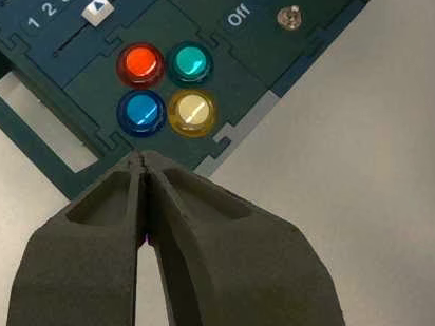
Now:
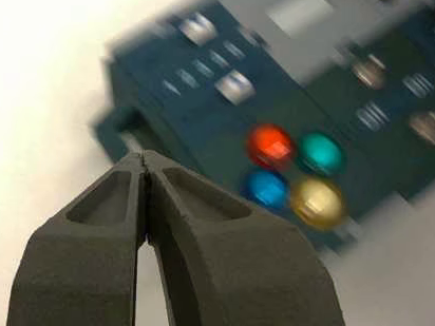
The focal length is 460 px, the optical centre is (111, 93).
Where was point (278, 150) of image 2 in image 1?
[150, 68]
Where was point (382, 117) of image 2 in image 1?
[249, 16]
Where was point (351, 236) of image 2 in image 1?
[226, 139]
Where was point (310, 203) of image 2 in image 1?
[187, 115]
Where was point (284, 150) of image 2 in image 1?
[156, 67]
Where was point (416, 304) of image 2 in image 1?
[303, 181]
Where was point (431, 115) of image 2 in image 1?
[294, 5]
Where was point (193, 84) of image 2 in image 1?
[56, 15]
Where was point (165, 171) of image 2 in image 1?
on the gripper
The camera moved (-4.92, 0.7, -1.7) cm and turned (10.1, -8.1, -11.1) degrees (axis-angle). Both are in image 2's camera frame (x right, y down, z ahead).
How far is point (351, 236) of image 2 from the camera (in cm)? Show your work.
Match in image 1: (226, 139)
Lens distortion: small
With the camera's turn undone = (226, 139) rotated by (-10.1, 8.1, 11.1) degrees = (284, 257)
Shift in x = 284 - 351 = -67 px
Pixels from centre = 284 - 111 = 173 px
Depth = (focal length * move right - pixels from centre * move ahead) / shift = (460 * (-4.92) - 173 * (-1.7)) / (-67) = (-2263.2 - (-294.1)) / (-67) = -1969.1 / (-67) = 29.4 cm
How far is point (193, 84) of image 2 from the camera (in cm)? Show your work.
Match in image 1: (56, 15)
Lens distortion: small
With the camera's turn undone = (56, 15) rotated by (-10.1, 8.1, 11.1) degrees = (129, 94)
Shift in x = 129 - 193 = -64 px
Pixels from centre = 129 - 111 = 18 px
Depth = (focal length * move right - pixels from centre * move ahead) / shift = (460 * (-4.92) - 18 * (-1.7)) / (-64) = (-2263.2 - (-30.6)) / (-64) = -2232.6 / (-64) = 34.9 cm
